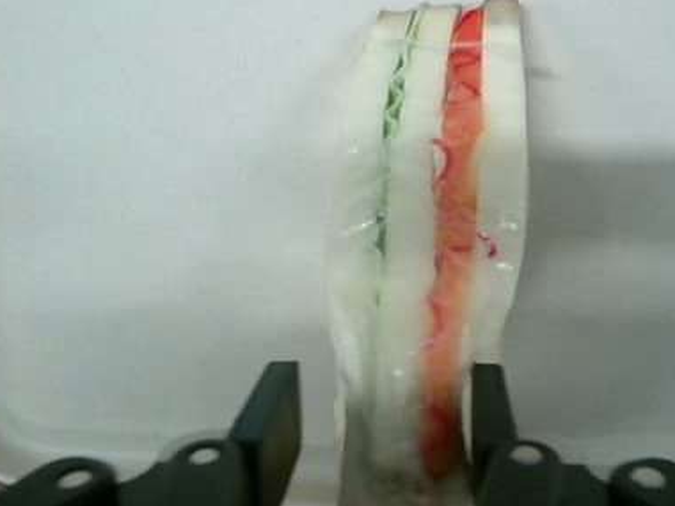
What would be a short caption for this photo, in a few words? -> Wrapped sandwich between gripper fingers
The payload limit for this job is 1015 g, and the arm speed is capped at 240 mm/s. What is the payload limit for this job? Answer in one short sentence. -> The payload limit is 1015 g.
What's the approach distance from the fingertips to the tray at (132,7) (meters)? Roughly is fine. Number only. -> 0.08
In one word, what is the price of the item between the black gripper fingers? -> Unknown
Find the gripper displacement, left-right and up-down in the camera view, that aligns it with the sandwich at (423,274). (Unit: meters) Roughly is fine. -> 0.01 right, then 0.03 up
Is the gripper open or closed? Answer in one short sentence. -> The gripper is open.
Is the tray at (132,7) to the gripper's left or to its right? -> left
